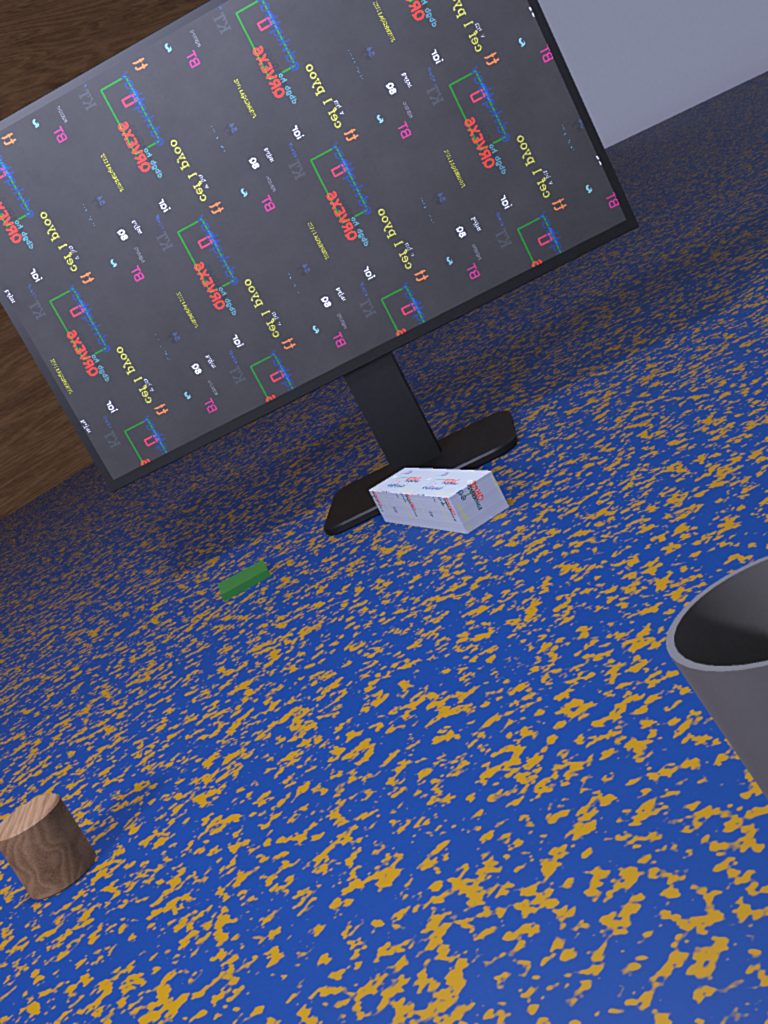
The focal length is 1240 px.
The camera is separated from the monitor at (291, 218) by 1.25m.
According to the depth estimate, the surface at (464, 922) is 0.52m from the camera.
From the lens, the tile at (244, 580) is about 1.24m away.
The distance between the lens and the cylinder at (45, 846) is 0.75m.
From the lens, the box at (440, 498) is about 1.05m away.
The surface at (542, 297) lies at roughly 2.11m from the camera.
